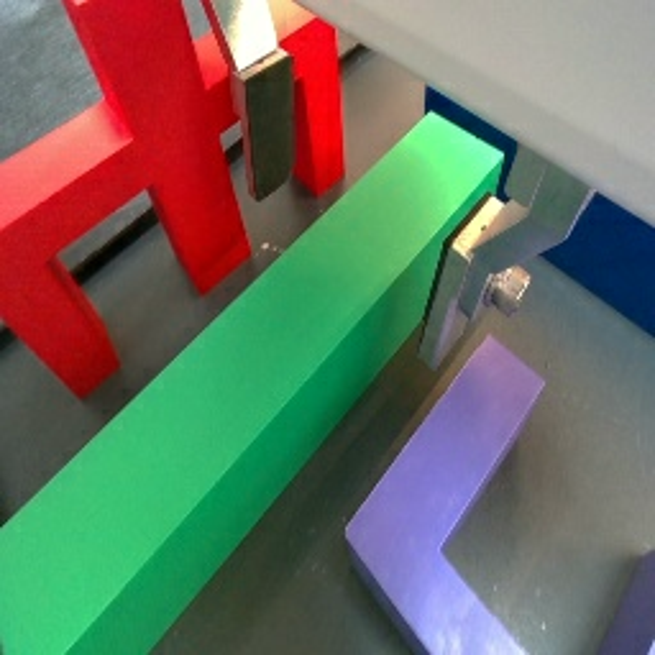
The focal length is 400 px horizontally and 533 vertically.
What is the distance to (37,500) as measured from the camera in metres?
0.116

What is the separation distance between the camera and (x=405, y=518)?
10.9cm

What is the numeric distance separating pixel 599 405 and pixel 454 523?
8.1 centimetres

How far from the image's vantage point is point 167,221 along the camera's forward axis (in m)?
0.166

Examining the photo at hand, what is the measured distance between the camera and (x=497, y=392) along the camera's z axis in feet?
0.399

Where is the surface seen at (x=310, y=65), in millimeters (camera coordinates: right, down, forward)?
(-4, -87, 173)

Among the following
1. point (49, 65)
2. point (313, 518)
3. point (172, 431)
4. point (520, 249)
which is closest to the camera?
point (520, 249)

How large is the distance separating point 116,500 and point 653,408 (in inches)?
7.20

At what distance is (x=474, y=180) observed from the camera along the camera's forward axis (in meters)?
0.154

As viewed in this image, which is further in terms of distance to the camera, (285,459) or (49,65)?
(49,65)

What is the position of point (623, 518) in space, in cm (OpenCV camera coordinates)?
(9.9, 4.6, 13.0)

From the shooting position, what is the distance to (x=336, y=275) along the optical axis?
141 mm

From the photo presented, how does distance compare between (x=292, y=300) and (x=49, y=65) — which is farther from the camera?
(x=49, y=65)

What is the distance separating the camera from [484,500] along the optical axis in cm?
13.7

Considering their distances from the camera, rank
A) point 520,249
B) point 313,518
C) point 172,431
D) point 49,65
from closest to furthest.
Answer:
point 520,249 → point 172,431 → point 313,518 → point 49,65

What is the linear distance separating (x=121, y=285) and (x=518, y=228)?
0.183 metres

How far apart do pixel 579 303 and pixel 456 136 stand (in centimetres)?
7.4

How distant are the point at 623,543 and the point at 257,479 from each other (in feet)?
0.386

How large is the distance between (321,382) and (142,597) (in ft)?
0.227

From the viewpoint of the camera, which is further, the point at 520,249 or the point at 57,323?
the point at 57,323

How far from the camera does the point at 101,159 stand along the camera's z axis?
0.137 meters

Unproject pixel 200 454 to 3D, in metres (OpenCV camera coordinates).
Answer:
(-0.035, 0.027, 0.116)

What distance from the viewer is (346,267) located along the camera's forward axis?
0.466 ft
